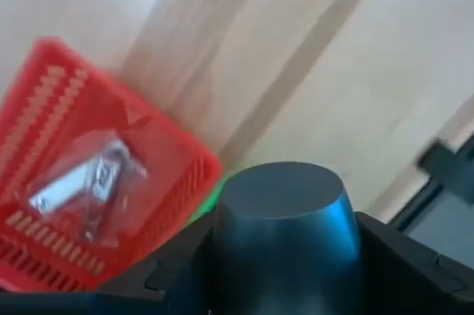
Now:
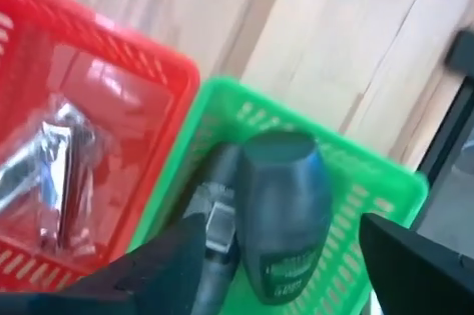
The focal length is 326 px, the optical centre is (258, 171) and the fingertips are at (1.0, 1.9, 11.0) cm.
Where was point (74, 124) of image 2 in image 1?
[122, 157]
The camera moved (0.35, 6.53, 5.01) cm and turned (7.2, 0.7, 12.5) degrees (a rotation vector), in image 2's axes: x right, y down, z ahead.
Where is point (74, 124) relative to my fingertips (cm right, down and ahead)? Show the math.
In image 1: (122, 157)
Lens distortion: small
Without the rotation = (122, 157) rotated by (-7.2, -0.7, -12.5) degrees = (121, 228)
Shift in y = 228 - 124 = 104 px
Pixels from centre = 228 - 171 = 57 px
Depth = (focal length * move down - pixels from centre * move ahead) / shift = (326 * 6.53 - 57 * 5.01) / 104 = (2128.78 - 285.57) / 104 = 1843.21 / 104 = 17.7 cm
Right of the camera = (x - centre x) * depth / focal length = (74 - 258) * 17.7 / 326 = -10.0 cm
Down from the camera = (y - centre y) * depth / focal length = (124 - 171) * 17.7 / 326 = -2.6 cm
Offset = (right, down, depth) - fingertips = (-10.0, -2.6, 17.7) - (1.0, 1.9, 11.0) = (-11.0, -4.5, 6.7) cm
Would closing now pinch that exact spot? no
